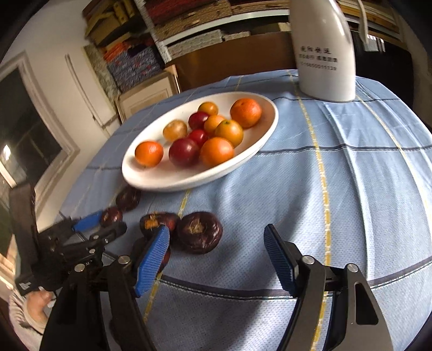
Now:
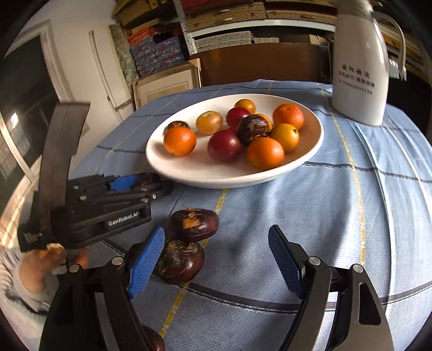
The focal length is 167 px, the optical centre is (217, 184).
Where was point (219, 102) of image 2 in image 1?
[188, 108]
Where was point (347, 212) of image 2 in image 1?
[306, 195]
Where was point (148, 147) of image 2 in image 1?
[124, 163]
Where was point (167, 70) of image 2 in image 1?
[146, 81]
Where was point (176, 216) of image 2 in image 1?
[143, 220]
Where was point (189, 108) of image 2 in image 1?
[159, 119]
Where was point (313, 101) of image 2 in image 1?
[281, 89]
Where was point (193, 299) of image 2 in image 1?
[164, 289]
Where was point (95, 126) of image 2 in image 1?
[84, 147]
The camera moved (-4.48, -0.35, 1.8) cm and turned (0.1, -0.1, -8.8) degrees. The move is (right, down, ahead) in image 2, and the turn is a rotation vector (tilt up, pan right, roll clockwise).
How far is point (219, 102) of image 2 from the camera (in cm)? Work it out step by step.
Same point in image 1: (188, 108)
Lens distortion: too large to triangulate
Depth ≈ 31.3 cm
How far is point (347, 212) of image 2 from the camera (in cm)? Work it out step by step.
Same point in image 1: (306, 195)
Lens distortion: too large to triangulate
Depth ≈ 12.7 cm
